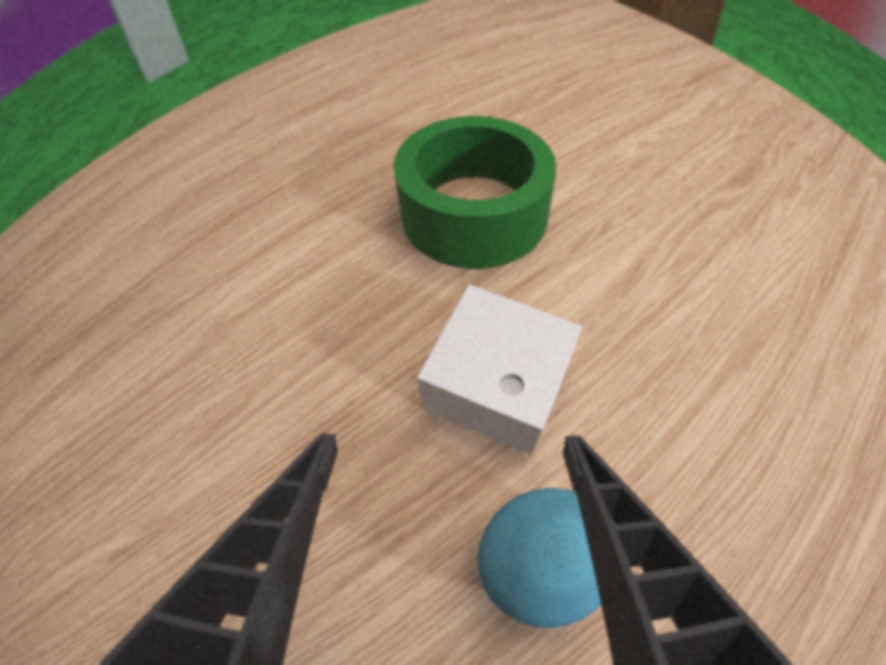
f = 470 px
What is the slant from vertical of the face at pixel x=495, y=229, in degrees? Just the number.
0
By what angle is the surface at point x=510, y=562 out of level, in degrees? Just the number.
40
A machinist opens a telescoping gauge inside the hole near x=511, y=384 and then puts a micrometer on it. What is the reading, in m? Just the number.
0.012
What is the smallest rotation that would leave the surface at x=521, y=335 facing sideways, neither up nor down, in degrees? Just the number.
90
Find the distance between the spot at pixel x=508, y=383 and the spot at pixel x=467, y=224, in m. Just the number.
0.098
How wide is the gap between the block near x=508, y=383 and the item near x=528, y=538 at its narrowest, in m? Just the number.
0.025
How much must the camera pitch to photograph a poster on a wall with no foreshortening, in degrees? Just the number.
59
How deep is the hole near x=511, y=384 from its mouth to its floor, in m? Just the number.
0.005
